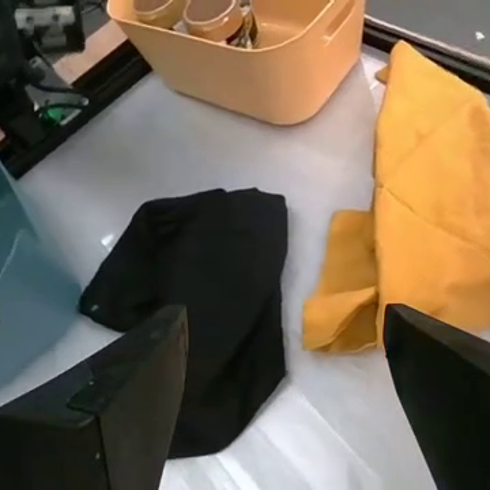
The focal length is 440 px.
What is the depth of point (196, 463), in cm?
35.0
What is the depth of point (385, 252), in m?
0.336
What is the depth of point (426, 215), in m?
0.351
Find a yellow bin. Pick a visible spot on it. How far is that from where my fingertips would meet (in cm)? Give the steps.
Where the fingertips would meet: pixel (292, 320), depth ≈ 10.9 cm
Yellow bin: pixel (272, 82), depth ≈ 42.4 cm
Forward = object depth - fingertip depth = 42.4 - 10.9 = 31.5 cm
Right of the fingertips ≈ 1.1 cm
Down from the fingertips ≈ -17.6 cm
Total distance = √(forward² + right² + down²) = √(31.5² + 1.1² + (-17.6)²) = 36.1 cm
